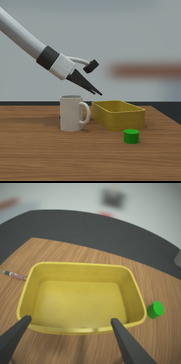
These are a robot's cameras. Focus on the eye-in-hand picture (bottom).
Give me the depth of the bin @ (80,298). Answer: 7.3 inches
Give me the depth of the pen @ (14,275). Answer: 7.2 inches
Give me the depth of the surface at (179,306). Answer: 8.2 inches
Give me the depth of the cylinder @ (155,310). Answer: 6.5 inches
